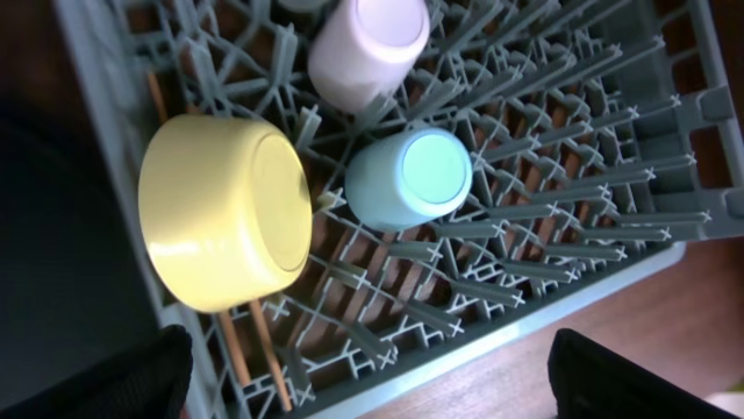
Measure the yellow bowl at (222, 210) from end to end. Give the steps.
Actual span ≈ 10.3 cm
Edge pixels: (224, 120), (224, 309)
Apparent span = 309 - 120 = 189 px
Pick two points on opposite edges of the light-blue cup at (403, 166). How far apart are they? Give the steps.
Actual span ≈ 6.0 cm
Edge pixels: (393, 135), (422, 222)
Apparent span = sqrt((422 - 393)^2 + (222 - 135)^2) = 92 px
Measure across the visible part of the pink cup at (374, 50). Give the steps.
Actual span ≈ 6.3 cm
Edge pixels: (328, 20), (407, 72)
Apparent span = sqrt((407 - 328)^2 + (72 - 20)^2) = 95 px
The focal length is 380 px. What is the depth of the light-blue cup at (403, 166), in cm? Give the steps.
Depth = focal length * actual span / apparent span = 380 * 6.0 / 92 = 24.8 cm
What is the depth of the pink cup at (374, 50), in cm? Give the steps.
Depth = focal length * actual span / apparent span = 380 * 6.3 / 95 = 25.2 cm
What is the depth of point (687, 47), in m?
0.356
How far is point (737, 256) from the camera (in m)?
0.483
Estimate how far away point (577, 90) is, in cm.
39.5
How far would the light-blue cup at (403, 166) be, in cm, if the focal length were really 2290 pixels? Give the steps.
Depth = focal length * actual span / apparent span = 2290 * 6.0 / 92 = 149.3 cm
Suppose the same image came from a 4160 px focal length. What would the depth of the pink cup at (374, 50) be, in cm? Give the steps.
Depth = focal length * actual span / apparent span = 4160 * 6.3 / 95 = 275.9 cm
